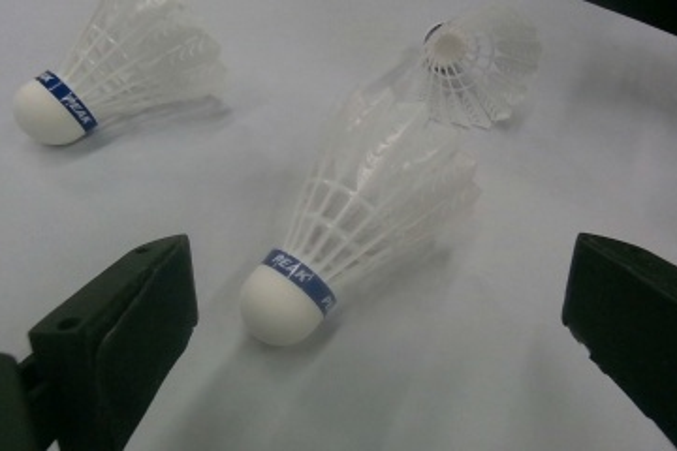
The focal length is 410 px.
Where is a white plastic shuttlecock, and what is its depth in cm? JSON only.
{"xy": [141, 64], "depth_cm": 16.5}
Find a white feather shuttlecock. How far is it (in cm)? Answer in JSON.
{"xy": [476, 64], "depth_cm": 23.4}
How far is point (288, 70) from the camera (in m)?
0.236
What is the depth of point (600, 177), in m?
0.217
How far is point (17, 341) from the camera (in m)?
0.119
